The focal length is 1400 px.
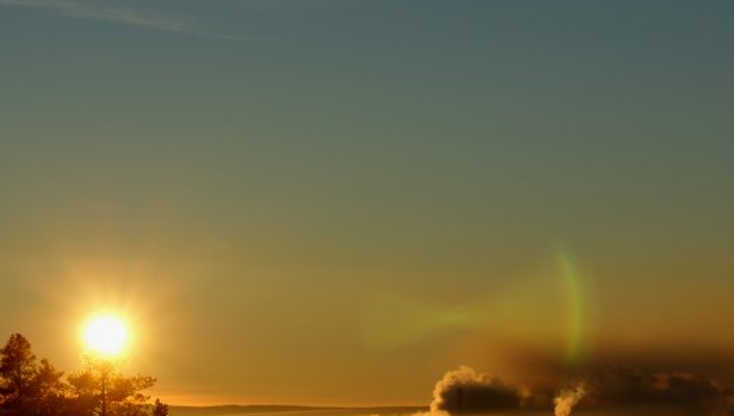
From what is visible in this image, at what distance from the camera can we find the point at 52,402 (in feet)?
209

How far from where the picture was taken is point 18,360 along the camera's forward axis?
6431 centimetres

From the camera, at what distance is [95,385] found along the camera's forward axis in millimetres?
66255

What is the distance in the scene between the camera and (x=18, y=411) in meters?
62.9
